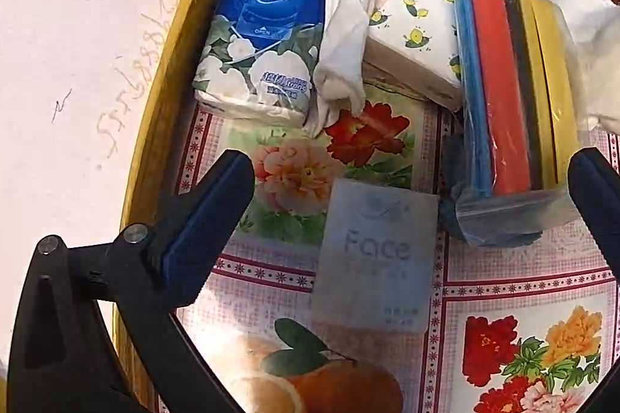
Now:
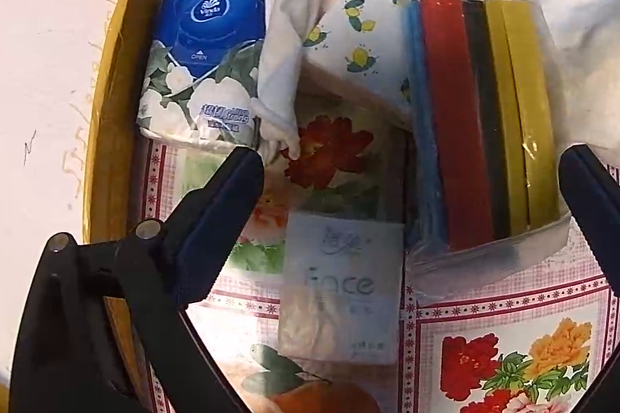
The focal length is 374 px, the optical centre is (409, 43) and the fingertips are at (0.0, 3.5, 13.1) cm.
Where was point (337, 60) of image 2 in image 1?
[396, 37]
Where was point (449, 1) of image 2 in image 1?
out of view
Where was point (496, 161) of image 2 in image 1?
[531, 121]
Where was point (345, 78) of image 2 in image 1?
[402, 52]
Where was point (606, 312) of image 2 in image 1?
[615, 303]
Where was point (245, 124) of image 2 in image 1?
[303, 93]
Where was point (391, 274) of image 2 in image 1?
[427, 241]
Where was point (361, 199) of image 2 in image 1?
[396, 178]
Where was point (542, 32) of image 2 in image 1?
[562, 28]
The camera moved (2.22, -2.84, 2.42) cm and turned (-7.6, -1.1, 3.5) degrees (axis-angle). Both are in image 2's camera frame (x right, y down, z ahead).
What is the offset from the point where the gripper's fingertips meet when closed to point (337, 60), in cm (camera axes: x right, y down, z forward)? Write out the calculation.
Same point in image 1: (396, 37)
Lens distortion: small
Corrected for the turn = (396, 37) rotated by (7.6, 1.1, -3.5) degrees = (401, -12)
Parallax in y = -12 − 60 = -72 px
Pixels from centre = -12 − 43 = -55 px
Depth = (focal length × move down − pixels from centre × move ahead) / parallax = (374 × (-2.84) − (-55) × 2.42) / (-72) = (-1062.16 − (-133.1)) / (-72) = -929.06 / (-72) = 12.9 cm
Right of the camera = (x − centre x) × depth / focal length = (337 − 409) × 12.9 / 374 = -2.5 cm
Down from the camera = (y − centre y) × depth / focal length = (60 − 43) × 12.9 / 374 = 0.6 cm
From the fingertips = (right, down, depth) − fingertips = (-2.5, 0.6, 12.9) − (0.0, 3.5, 13.1) = (-2.5, -2.9, -0.2) cm
Between the fingers? no
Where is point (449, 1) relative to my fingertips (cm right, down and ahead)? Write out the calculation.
Same point in image 1: out of view, so can't triangulate
Estimated depth ≈ 11.9 cm
Right of the camera = (x − centre x) × depth / focal length = (449 − 409) × 11.9 / 374 = 1.3 cm
Down from the camera = (y − centre y) × depth / focal length = (1 − 43) × 11.9 / 374 = -1.3 cm
From the fingertips = (right, down, depth) − fingertips = (1.3, -1.3, 11.9) − (0.0, 3.5, 13.1) = (1.3, -4.8, -1.2) cm
Between the fingers? no
